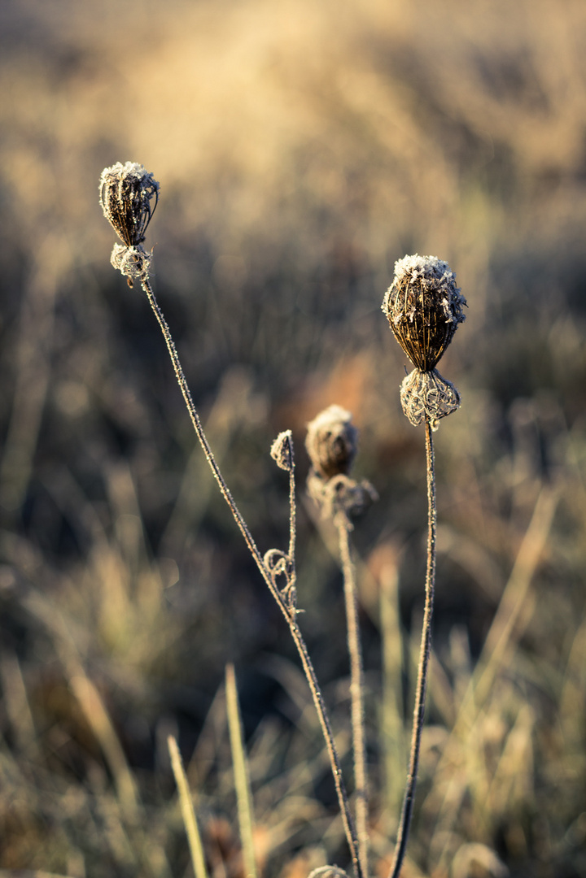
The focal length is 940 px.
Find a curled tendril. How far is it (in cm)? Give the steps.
Pixel: (286, 571)
Edges: (273, 549), (295, 613)
Size in the image = sqrt((295 - 273)^2 + (613 - 549)^2) = 68 px
Physical size: about 2.3 cm
Depth = focal length * physical size / size in the image = 940 * 2.3 / 68 = 31.8 cm
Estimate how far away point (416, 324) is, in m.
0.267
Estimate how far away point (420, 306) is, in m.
0.266
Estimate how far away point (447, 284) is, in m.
0.265
